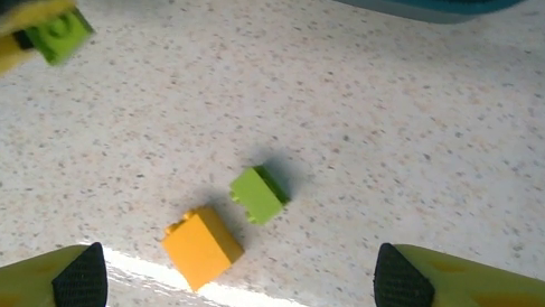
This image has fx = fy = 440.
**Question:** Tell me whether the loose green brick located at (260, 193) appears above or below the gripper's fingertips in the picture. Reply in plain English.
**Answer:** In the picture, the loose green brick located at (260, 193) is above the gripper's fingertips.

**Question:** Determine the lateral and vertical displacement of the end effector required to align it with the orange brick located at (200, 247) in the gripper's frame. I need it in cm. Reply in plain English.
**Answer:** It's 2.2 cm left and 12.8 cm down.

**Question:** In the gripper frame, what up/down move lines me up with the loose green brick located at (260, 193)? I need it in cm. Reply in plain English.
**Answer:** Go 9.4 cm down.

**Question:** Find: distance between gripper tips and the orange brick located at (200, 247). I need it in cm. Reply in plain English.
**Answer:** I'd put it at 18.7 cm.

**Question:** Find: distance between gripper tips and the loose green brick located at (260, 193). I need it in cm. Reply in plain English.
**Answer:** I'd put it at 17.4 cm.

